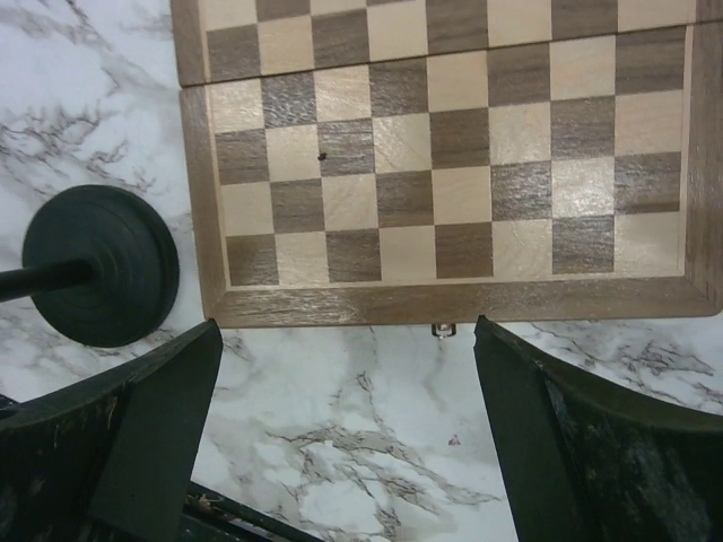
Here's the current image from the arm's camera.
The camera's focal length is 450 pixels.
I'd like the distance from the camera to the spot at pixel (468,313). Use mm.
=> around 248 mm
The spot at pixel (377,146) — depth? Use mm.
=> around 242 mm
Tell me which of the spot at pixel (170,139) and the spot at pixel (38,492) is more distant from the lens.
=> the spot at pixel (170,139)
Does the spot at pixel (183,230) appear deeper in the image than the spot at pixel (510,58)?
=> yes
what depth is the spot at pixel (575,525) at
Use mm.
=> around 77 mm
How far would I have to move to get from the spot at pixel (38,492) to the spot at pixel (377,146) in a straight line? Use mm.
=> around 210 mm
